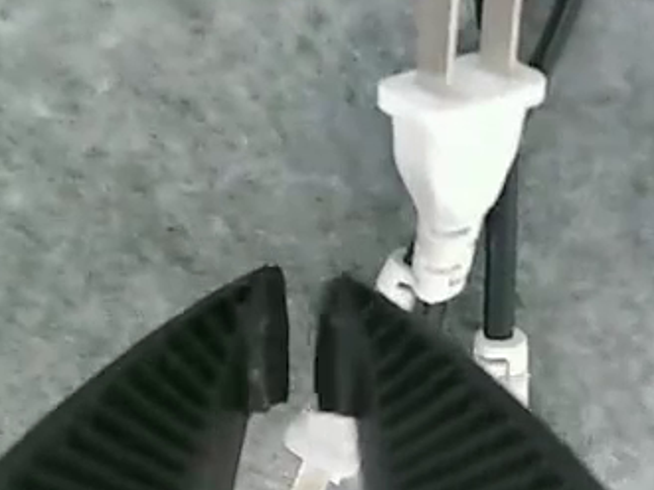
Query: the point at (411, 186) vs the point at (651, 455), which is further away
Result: point at (651, 455)
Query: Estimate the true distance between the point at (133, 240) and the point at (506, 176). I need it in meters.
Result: 0.069
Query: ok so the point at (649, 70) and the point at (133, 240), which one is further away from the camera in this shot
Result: point at (133, 240)
